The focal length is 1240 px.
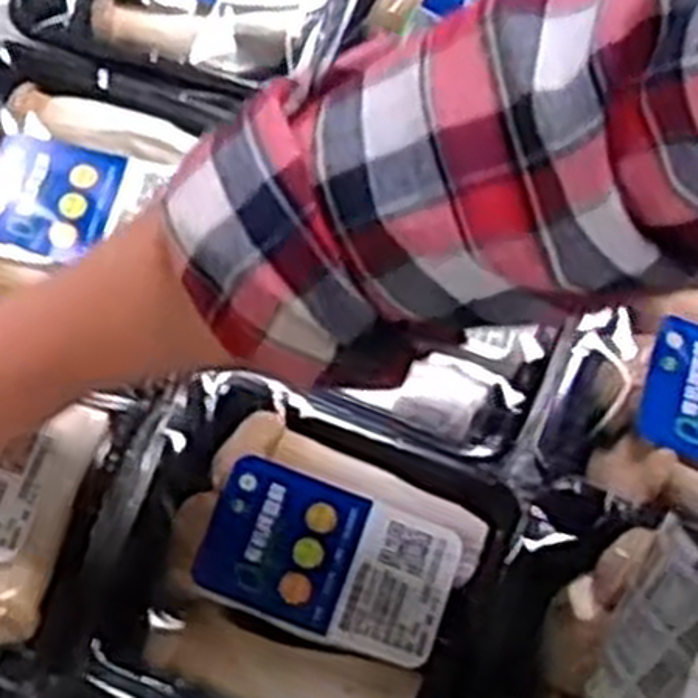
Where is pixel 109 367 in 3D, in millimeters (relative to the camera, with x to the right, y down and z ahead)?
(-82, 6, 419)

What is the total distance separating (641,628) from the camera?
1.423ft

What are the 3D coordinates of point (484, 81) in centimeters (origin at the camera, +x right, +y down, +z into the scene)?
(3.5, -6.9, 32.4)

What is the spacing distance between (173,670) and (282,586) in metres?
0.05

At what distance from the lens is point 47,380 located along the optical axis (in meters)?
0.43

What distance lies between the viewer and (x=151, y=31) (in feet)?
1.96

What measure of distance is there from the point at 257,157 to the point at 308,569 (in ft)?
0.65

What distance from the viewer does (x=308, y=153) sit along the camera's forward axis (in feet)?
1.16

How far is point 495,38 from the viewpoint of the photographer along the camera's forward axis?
0.32 m

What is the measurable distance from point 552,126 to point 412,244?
5.3cm

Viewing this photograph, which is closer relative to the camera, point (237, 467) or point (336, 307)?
point (336, 307)

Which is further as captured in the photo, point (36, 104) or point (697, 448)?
point (36, 104)

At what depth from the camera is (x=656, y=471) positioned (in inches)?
20.06

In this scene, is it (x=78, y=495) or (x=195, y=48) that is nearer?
(x=78, y=495)

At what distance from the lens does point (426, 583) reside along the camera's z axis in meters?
0.50

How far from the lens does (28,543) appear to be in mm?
480

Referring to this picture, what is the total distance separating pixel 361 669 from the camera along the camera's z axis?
19.31 inches

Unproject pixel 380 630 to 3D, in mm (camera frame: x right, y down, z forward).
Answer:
(12, 110, 486)

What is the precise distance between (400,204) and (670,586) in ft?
0.60

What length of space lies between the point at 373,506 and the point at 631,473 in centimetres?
10.7

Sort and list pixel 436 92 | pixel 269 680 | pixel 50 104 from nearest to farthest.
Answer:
1. pixel 436 92
2. pixel 269 680
3. pixel 50 104

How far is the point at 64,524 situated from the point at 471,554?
6.54 inches

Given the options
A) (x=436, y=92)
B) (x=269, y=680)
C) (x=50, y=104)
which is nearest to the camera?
(x=436, y=92)
